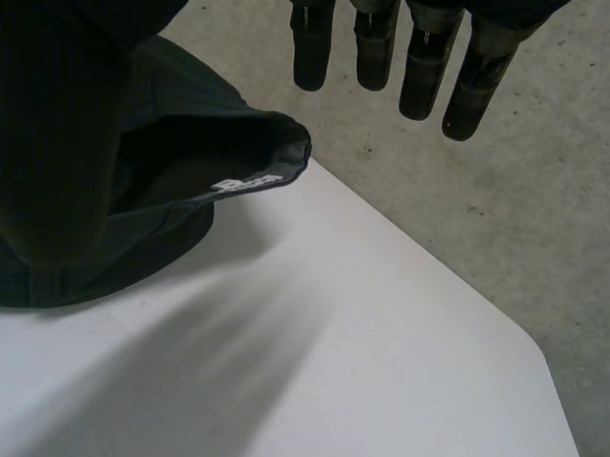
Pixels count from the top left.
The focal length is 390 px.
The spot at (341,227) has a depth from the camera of 0.588 m.
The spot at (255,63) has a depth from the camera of 0.723 m.
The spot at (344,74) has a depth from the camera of 0.672 m.
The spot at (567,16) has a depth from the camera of 0.545 m.
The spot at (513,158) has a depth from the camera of 0.617 m.
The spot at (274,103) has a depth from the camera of 0.733 m.
